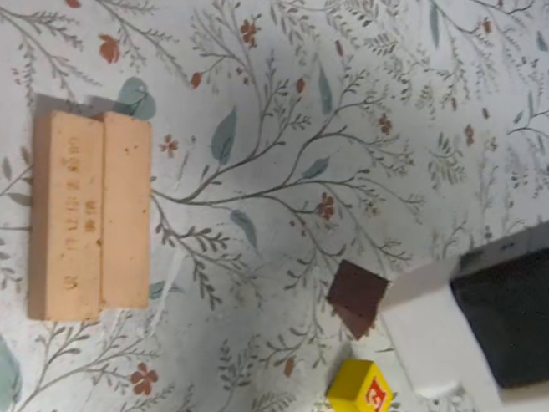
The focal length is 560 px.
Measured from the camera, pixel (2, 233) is 20 cm away.
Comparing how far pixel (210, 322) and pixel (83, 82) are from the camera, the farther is pixel (210, 322).
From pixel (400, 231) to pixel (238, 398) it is 19 cm.
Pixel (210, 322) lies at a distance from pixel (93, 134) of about 11 cm.
